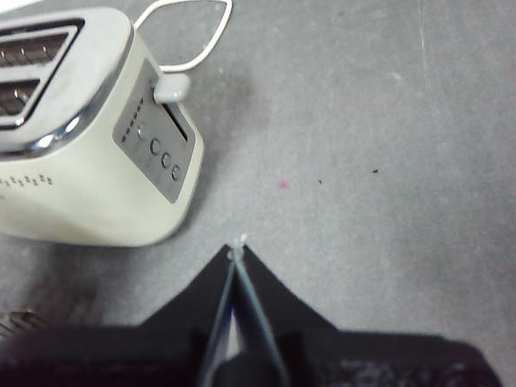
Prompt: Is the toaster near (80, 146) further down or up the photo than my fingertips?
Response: up

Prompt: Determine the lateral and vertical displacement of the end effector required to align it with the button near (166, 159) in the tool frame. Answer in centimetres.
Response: left: 6.6 centimetres, down: 4.0 centimetres

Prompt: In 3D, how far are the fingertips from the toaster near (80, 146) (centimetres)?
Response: 17.9 centimetres

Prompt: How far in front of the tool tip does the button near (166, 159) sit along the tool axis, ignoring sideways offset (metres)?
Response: 0.215 metres

